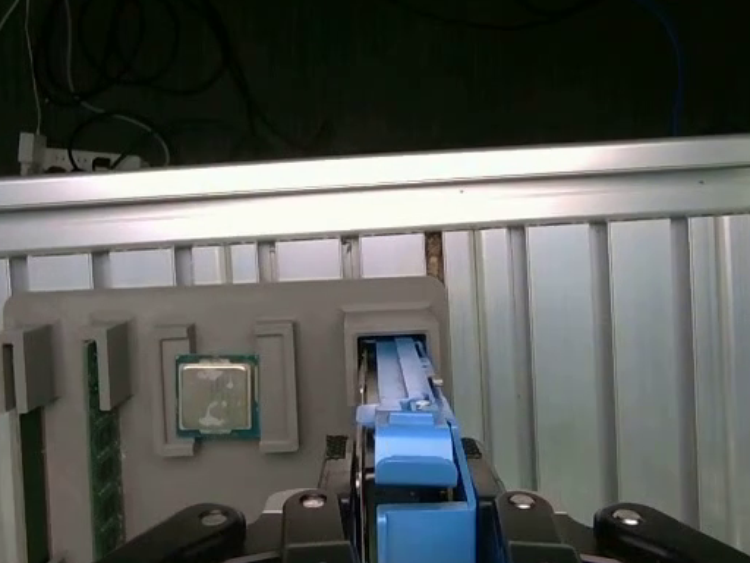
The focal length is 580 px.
Could a parallel gripper set to 3 in close around the processor chip?

Yes

The processor chip — depth (inches)?

Approximately 10.3 in

